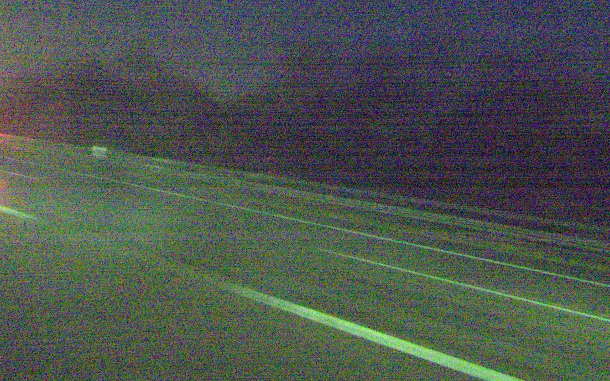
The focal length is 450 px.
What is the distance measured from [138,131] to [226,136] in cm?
897

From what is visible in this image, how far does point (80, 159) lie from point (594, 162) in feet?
87.2

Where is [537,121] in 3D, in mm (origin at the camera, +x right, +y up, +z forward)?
(11694, 3350, 22224)

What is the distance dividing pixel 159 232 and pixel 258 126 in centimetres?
2356

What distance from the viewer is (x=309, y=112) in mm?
27999

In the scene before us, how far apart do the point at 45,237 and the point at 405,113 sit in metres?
22.0

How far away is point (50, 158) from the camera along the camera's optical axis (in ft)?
95.7

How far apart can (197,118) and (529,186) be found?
22799 mm

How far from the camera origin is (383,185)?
23595 millimetres

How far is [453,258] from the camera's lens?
412 inches

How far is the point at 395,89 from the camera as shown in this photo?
23667 mm

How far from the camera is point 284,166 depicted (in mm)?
25433

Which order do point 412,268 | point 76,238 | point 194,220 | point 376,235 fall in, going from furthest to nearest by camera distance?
point 376,235, point 194,220, point 412,268, point 76,238

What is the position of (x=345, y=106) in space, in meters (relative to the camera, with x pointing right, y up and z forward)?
(2.27, 4.56, 25.21)

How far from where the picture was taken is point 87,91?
3949 cm

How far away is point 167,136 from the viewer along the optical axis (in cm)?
3345

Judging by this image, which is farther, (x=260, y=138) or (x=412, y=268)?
(x=260, y=138)

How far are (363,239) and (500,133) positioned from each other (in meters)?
13.0

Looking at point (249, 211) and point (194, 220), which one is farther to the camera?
point (249, 211)

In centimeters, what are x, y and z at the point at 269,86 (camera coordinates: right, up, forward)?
(-220, 637, 2834)

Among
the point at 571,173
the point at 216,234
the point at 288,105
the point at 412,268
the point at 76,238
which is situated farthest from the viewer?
the point at 288,105

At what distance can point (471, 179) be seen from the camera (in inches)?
966

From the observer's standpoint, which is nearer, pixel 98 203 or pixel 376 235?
pixel 98 203
